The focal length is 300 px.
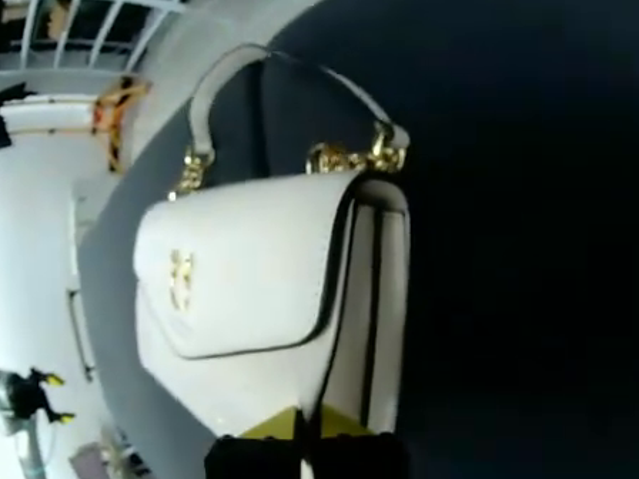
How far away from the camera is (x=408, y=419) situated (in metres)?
0.129

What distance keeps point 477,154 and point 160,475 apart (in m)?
0.818

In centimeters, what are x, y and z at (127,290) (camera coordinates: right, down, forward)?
(-31.0, 7.1, 41.5)

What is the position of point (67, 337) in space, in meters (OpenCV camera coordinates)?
(-2.340, 0.791, 1.981)

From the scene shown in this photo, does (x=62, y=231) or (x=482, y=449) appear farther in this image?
(x=62, y=231)

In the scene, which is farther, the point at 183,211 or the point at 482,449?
the point at 183,211

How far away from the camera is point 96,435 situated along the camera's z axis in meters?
1.905

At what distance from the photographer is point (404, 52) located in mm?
131

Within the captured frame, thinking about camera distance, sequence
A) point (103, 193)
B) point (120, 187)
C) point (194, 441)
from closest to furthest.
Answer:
point (194, 441), point (120, 187), point (103, 193)

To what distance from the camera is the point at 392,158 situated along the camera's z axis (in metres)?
0.135

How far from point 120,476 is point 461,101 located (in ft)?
10.728

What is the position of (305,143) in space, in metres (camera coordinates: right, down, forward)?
(-0.007, -0.057, 0.171)

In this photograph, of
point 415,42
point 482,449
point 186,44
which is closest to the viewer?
point 482,449

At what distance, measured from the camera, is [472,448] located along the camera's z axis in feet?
0.351

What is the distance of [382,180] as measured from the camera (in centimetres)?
11.4

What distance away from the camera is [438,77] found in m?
0.121

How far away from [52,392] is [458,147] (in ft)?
10.762

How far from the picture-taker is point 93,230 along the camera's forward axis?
0.631 m

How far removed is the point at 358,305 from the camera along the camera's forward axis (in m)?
0.120

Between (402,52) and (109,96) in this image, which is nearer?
(402,52)

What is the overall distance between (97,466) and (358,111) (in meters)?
3.487

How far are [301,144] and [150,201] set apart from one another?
0.248 metres

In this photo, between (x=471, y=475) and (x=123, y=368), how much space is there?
26.13 inches
